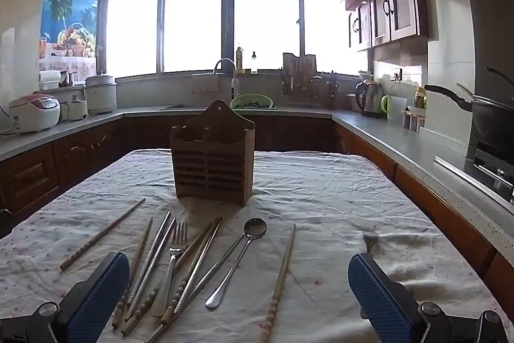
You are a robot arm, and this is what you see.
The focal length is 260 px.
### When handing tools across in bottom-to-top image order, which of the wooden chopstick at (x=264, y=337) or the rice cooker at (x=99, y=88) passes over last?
the rice cooker

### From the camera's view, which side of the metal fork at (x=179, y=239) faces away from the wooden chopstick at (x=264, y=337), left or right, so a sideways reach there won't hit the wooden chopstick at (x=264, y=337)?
left

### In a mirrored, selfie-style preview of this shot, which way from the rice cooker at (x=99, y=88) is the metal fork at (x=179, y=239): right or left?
left

